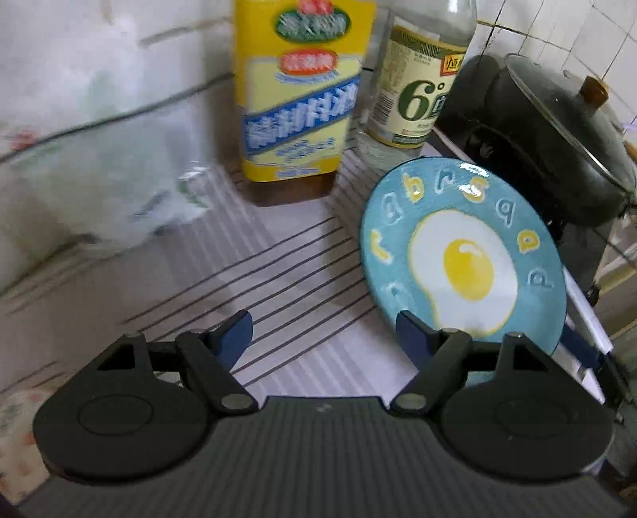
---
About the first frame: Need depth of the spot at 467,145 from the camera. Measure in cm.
35.3cm.
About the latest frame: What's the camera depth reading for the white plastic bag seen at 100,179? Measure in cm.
It's about 12.8cm away.
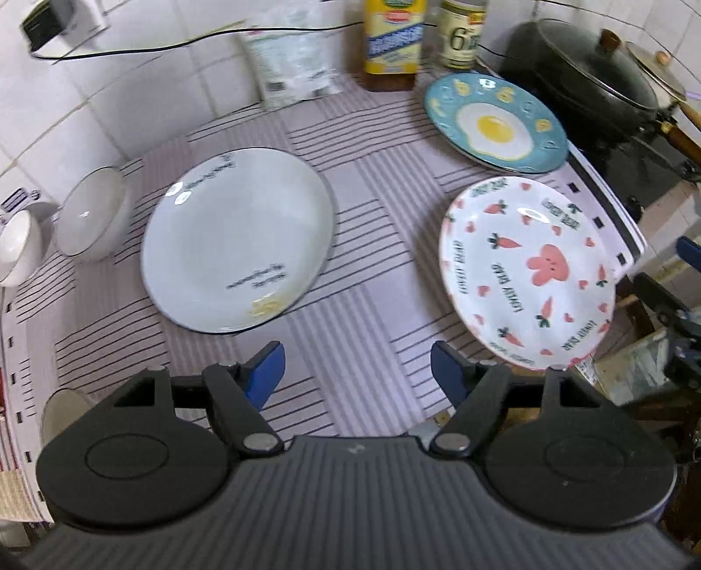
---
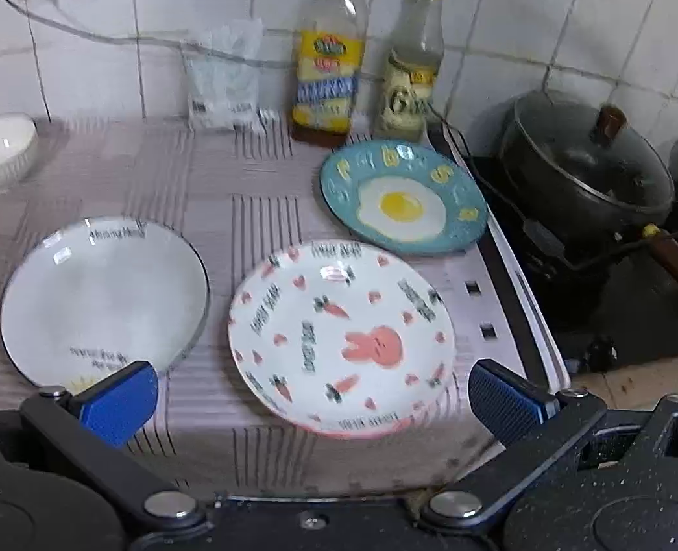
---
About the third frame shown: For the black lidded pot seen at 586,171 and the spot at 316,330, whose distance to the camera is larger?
The black lidded pot seen at 586,171.
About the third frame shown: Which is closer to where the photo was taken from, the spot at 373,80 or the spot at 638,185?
The spot at 638,185 is nearer.
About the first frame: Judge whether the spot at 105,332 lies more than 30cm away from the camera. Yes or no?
no
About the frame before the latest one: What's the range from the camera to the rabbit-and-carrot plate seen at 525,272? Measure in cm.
Roughly 30.5cm.
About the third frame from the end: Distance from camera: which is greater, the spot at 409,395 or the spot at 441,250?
I'd go with the spot at 441,250.
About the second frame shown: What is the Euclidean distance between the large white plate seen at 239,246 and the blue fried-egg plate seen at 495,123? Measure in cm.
The distance is about 35.5cm.
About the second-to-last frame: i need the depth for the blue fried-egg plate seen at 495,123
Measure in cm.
Around 37.6cm.
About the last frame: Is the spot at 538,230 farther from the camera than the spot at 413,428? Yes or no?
yes
